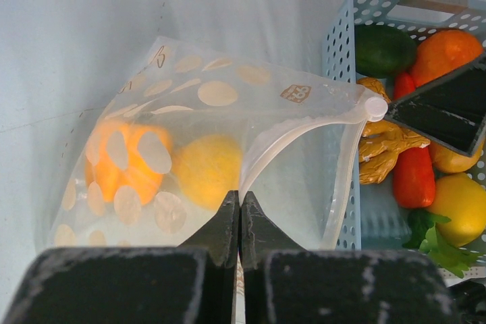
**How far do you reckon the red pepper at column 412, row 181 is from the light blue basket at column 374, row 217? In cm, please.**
approx. 6.1 cm

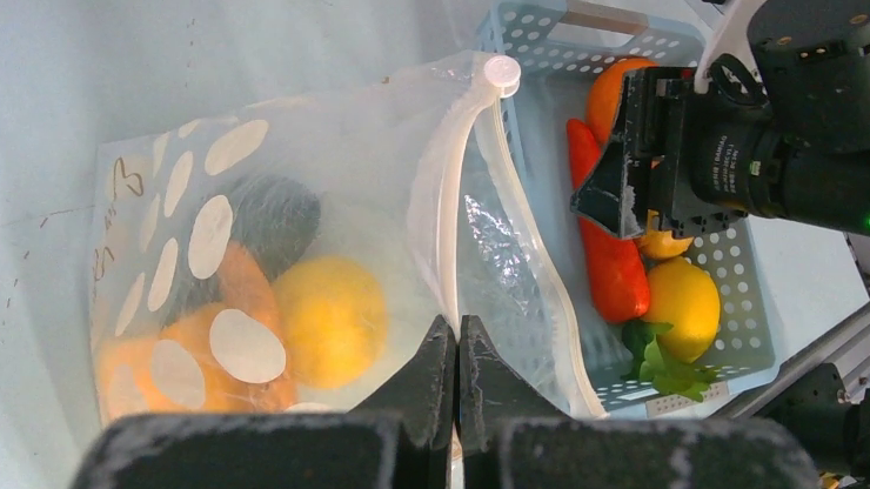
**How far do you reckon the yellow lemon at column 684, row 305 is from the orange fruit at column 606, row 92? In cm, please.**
approx. 18.4 cm

